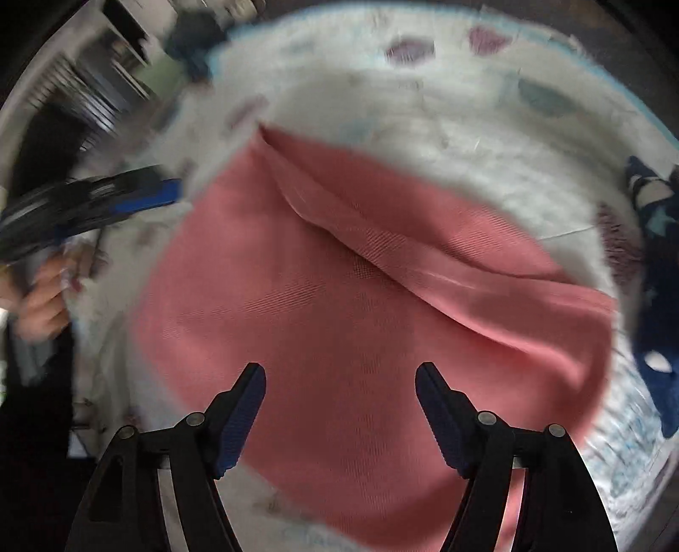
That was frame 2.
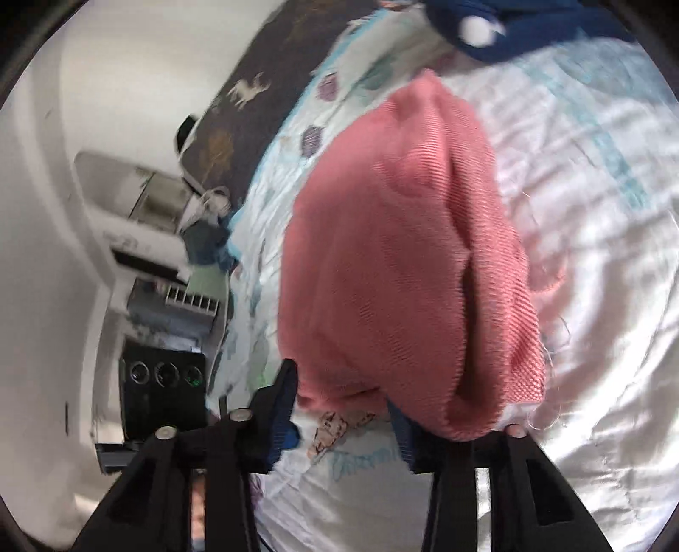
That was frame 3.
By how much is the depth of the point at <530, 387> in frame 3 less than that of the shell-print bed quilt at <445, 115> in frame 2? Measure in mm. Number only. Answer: 156
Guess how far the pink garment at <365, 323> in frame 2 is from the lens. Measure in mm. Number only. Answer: 163
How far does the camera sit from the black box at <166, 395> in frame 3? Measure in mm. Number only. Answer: 146
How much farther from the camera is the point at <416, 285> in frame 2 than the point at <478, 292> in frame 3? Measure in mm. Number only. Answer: 98
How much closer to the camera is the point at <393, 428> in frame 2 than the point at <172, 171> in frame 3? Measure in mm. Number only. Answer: 1259
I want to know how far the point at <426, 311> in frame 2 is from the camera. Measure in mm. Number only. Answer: 160
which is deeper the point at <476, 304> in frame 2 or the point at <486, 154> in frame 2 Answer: point at <486, 154> in frame 2
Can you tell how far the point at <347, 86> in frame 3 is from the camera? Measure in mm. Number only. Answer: 462
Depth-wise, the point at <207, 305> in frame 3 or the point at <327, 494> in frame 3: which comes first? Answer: point at <327, 494> in frame 3
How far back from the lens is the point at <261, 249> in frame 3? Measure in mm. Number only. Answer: 663
